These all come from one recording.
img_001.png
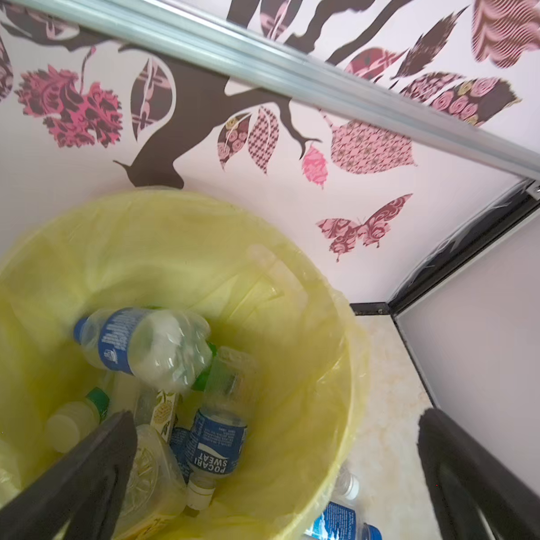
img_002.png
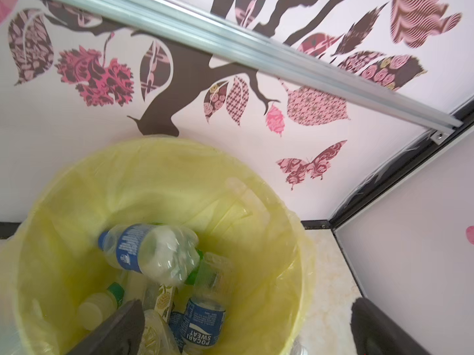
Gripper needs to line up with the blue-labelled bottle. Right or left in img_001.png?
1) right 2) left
2
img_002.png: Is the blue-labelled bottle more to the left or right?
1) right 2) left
2
